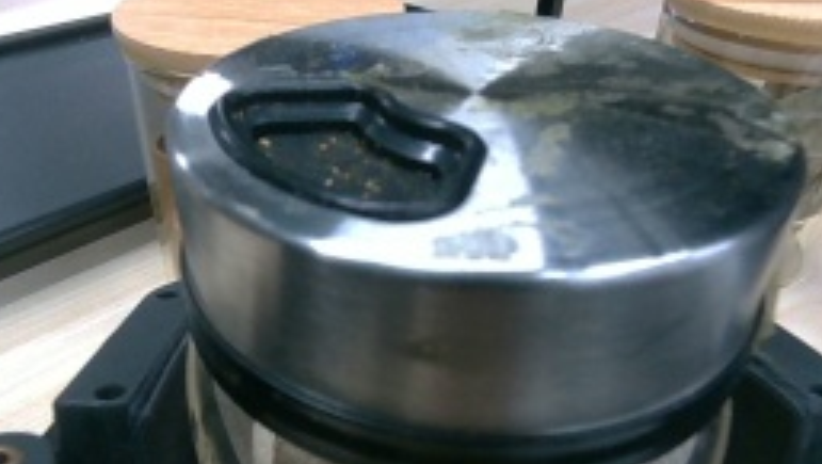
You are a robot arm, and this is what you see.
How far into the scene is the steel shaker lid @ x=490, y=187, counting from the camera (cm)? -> 6.4 cm
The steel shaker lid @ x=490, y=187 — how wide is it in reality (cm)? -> 5.4 cm
